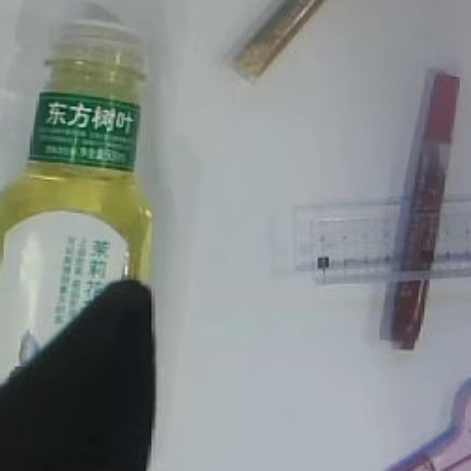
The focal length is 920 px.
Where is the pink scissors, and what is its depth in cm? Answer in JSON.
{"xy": [453, 458], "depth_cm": 42.5}
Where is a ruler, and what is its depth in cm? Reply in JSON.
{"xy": [344, 243], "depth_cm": 42.5}
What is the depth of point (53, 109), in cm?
35.3
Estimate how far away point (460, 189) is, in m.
0.443
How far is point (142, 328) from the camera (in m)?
0.109
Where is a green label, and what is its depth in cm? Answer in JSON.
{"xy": [92, 131], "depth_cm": 35.3}
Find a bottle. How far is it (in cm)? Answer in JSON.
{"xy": [71, 223], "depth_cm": 33.8}
